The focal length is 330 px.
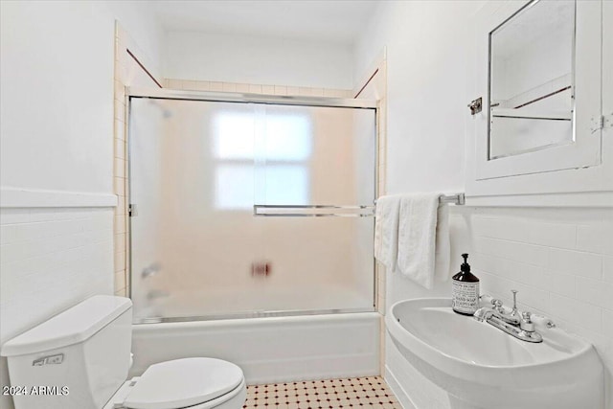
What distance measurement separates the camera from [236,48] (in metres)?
2.91

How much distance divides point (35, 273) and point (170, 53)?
2264 millimetres

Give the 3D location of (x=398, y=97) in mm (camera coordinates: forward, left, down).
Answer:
(2002, -556, -645)

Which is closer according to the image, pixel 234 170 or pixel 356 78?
pixel 234 170

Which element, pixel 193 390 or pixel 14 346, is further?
pixel 193 390

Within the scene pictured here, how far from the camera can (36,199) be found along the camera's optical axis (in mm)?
1187

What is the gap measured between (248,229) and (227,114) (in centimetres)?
75

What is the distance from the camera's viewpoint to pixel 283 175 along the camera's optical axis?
7.19 ft

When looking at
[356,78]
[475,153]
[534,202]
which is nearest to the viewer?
[534,202]

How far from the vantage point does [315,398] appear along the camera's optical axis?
197 cm

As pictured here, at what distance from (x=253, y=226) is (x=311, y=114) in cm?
84

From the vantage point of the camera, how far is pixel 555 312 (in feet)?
3.04

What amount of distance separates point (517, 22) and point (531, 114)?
1.04 ft

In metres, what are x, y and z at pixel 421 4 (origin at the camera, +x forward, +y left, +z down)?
(1.71, -0.59, -1.03)

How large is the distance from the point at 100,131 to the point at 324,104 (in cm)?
132

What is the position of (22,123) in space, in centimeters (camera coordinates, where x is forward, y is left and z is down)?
(114, 97, -28)

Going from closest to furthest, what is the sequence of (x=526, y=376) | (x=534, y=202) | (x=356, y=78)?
(x=526, y=376), (x=534, y=202), (x=356, y=78)

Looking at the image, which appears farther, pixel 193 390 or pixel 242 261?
pixel 242 261

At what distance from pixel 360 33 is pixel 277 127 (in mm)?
1263

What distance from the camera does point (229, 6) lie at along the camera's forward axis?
2.44 meters

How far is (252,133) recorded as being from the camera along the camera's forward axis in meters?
2.16

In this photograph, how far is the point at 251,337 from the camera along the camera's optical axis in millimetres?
2133

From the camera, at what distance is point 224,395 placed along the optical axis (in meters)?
1.36
